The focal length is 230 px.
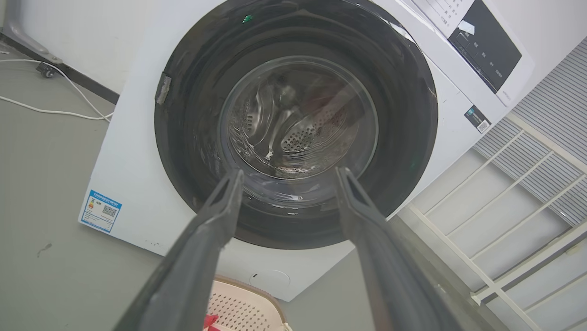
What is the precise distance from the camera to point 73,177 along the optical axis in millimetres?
624

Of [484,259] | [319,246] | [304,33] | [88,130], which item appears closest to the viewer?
[304,33]

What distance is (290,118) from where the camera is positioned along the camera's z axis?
0.467 meters

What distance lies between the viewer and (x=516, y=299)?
4.754 ft

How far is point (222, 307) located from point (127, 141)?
1.371 ft

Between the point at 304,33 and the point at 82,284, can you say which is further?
the point at 82,284

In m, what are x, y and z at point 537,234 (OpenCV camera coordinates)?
(1.540, 0.438, 1.396)

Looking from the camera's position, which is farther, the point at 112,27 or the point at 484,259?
the point at 484,259

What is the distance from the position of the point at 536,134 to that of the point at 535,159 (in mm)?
154

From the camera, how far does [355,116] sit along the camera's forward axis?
446mm

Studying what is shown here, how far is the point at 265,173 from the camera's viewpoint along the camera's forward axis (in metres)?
0.530

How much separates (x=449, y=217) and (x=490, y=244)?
0.291 meters

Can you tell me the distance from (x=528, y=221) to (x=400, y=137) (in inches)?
67.17

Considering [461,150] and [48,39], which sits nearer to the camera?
[461,150]

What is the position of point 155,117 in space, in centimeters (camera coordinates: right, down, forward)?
(-22.9, -8.0, 37.8)

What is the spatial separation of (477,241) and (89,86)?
240.2 centimetres

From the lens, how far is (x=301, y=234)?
0.507 meters

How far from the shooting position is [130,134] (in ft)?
1.378

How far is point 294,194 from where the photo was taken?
52.7cm

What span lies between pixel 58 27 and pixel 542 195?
260.0 cm

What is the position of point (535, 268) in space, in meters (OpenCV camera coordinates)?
(1.527, 0.654, 1.387)

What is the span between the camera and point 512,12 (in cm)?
37.9

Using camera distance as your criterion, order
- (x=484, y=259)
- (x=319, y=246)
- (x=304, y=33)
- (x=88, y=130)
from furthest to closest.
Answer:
(x=484, y=259), (x=88, y=130), (x=319, y=246), (x=304, y=33)
